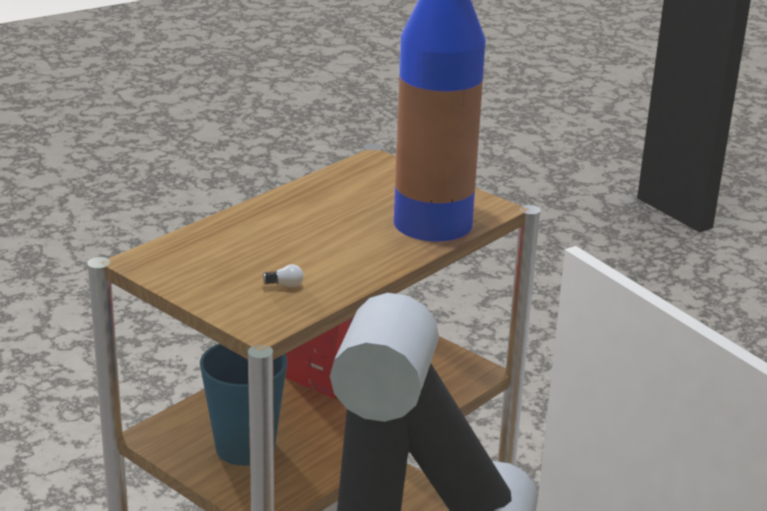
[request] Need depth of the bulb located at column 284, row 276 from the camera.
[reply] about 1.18 m
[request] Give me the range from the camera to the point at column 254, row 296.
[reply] about 1.17 m
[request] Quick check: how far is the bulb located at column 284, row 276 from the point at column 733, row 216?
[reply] about 3.34 m
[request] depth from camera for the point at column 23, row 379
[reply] about 3.37 m
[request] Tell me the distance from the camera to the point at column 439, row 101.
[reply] about 1.21 m
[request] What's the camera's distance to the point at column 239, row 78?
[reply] about 5.20 m
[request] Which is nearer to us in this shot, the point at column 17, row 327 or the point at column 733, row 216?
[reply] the point at column 17, row 327
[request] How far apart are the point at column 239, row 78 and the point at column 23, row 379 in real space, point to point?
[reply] about 2.10 m
